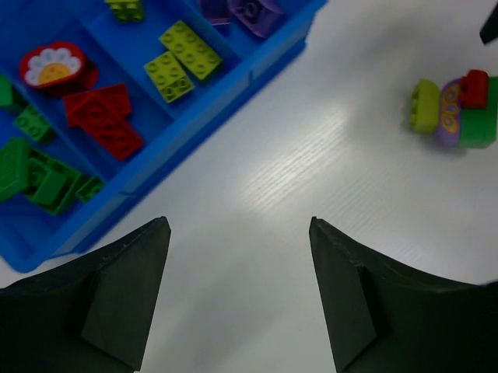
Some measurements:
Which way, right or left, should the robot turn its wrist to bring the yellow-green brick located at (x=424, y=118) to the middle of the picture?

right

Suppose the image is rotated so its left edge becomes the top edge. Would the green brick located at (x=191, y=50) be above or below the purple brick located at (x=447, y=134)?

above

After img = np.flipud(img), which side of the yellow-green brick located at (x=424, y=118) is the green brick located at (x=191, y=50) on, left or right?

left

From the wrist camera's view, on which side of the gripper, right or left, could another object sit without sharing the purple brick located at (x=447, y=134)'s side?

left

